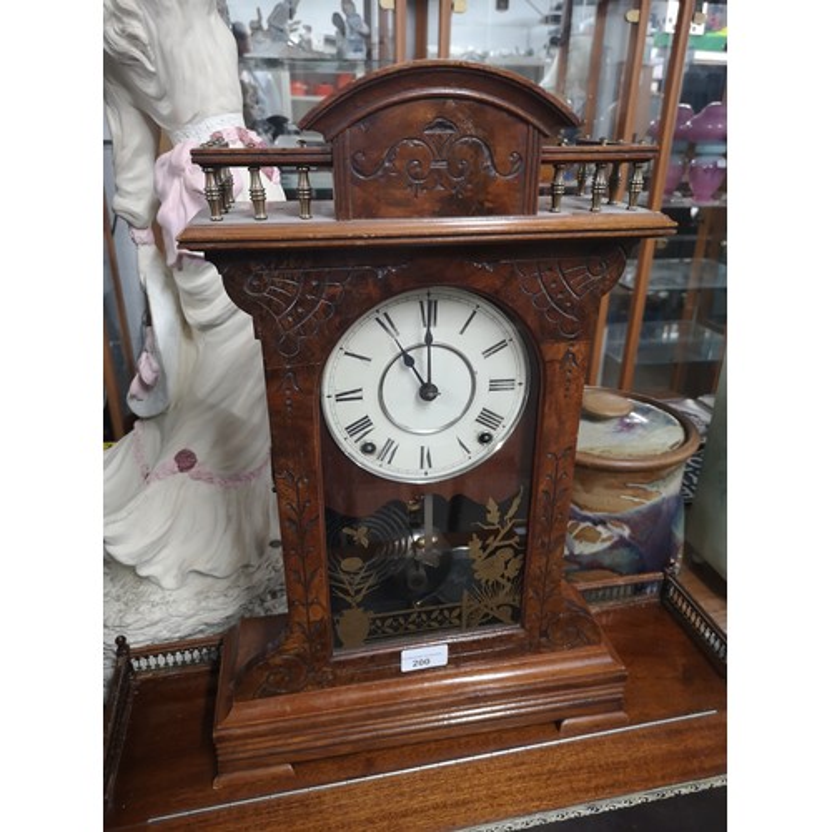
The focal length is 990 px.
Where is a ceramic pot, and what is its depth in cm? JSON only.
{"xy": [628, 488], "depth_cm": 98.6}
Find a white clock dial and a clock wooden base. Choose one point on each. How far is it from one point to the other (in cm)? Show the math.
White clock dial: pixel (426, 385), depth ~ 73.7 cm
Clock wooden base: pixel (406, 706), depth ~ 80.5 cm
Offset in the image plane ~ 25.9 cm
Depth offset = 80.5 - 73.7 = 6.8 cm
Distance = sqrt(offset in the image plane**2 + depth offset**2) = sqrt(25.9**2 + 6.8**2) = 26.8 cm
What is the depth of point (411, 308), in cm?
71.5
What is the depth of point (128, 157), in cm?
98.7
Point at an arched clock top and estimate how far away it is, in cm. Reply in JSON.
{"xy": [441, 87], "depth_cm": 64.1}
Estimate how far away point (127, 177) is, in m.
0.983
